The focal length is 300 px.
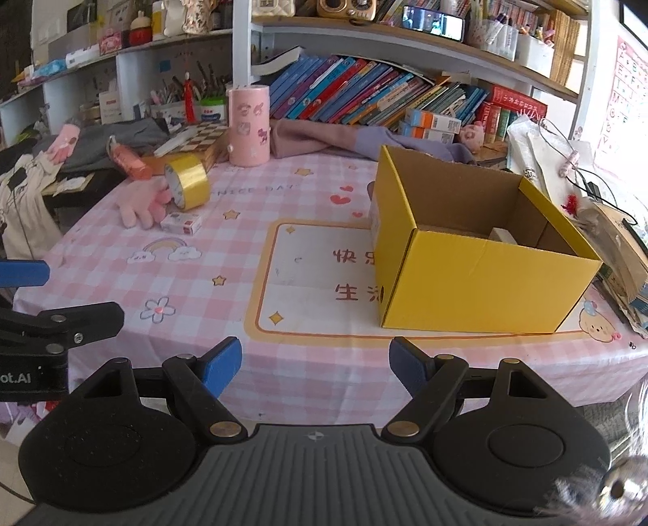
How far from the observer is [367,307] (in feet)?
1.02

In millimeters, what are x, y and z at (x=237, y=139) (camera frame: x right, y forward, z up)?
(-146, 539, 253)

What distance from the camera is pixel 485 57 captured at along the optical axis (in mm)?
514

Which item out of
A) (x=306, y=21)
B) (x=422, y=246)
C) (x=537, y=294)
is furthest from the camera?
(x=306, y=21)

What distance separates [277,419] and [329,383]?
0.13 m

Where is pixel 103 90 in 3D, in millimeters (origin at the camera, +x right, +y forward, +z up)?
(-838, 830, 717)

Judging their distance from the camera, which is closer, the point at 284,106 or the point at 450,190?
the point at 450,190

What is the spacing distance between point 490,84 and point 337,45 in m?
0.47

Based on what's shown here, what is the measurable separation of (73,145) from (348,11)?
2.537 ft

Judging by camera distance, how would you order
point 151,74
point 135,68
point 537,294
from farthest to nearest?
point 151,74 > point 135,68 > point 537,294

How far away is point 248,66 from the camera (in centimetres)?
58.3

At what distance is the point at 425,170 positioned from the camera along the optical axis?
1.270 ft

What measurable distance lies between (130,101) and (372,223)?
86.3 centimetres

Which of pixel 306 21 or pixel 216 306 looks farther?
pixel 306 21

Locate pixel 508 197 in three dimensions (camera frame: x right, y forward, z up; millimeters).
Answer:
(304, 389, 111)

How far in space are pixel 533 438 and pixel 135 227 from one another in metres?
0.49

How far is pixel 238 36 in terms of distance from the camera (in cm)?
53.1

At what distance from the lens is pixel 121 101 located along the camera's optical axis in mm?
683

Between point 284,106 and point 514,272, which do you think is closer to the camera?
point 514,272

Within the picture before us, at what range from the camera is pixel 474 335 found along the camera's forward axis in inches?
11.23

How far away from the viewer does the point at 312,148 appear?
2.101 ft

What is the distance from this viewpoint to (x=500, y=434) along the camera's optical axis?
49mm

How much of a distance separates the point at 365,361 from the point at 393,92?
2.310 feet
